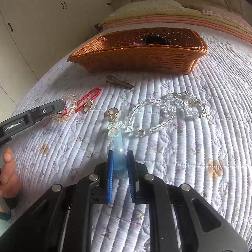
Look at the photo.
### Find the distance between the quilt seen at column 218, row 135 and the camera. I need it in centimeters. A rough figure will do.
Roughly 11cm from the viewpoint.

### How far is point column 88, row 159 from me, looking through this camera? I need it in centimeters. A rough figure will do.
About 14cm from the camera.

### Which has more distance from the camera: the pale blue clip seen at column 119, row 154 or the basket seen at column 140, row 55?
I think the basket.

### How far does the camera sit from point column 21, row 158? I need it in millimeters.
That's 163mm.

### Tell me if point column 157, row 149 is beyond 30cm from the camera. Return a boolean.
false

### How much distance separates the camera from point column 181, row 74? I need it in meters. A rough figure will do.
Looks like 0.19m.

